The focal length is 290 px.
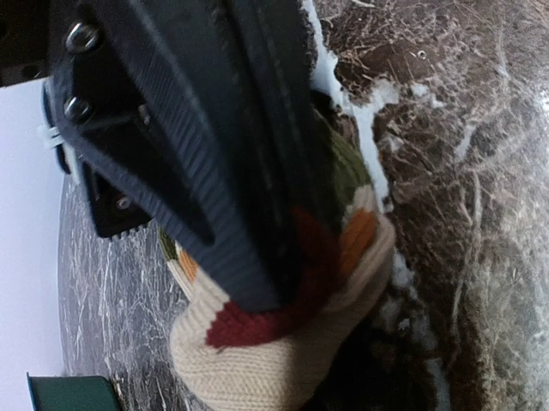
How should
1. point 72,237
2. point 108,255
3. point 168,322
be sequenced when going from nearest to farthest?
point 168,322
point 108,255
point 72,237

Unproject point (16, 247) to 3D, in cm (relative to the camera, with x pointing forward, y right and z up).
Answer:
(43.3, -49.8, -8.2)

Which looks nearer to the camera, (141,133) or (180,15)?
(180,15)

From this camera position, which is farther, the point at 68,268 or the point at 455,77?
the point at 68,268

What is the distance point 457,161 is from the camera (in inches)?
2.67

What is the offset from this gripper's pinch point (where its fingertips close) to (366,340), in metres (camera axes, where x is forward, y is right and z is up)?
(-0.013, 0.028, 0.014)

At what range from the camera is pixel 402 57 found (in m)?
0.080

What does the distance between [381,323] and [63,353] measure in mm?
612

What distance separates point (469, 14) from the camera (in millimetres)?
64

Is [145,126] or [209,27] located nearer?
[209,27]

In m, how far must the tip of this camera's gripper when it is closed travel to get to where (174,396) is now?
0.100

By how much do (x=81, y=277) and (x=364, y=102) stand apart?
0.374m

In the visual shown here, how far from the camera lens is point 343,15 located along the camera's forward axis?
0.320ft

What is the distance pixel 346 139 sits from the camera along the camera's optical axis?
0.304ft

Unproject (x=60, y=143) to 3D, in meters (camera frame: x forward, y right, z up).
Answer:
(0.108, -0.093, 0.029)

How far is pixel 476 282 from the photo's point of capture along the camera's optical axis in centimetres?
6.1

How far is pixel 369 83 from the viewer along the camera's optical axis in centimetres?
8.9

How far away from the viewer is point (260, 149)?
0.041 metres

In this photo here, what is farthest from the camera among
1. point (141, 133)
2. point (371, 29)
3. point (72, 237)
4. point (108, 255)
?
point (72, 237)

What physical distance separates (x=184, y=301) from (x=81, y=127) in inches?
4.30

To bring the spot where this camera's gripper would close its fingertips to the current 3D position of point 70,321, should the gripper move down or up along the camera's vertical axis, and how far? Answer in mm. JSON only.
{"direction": "down", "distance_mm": 126}

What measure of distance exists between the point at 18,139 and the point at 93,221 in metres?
0.572

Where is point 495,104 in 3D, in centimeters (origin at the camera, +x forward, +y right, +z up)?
(6.0, 6.3, 2.8)

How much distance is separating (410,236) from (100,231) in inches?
5.14

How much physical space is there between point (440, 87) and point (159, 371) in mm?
205

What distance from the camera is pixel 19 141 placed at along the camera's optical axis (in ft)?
1.491

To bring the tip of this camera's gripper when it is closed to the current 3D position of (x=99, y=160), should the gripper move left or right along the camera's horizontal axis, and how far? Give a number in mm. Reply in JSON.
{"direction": "left", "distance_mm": 43}
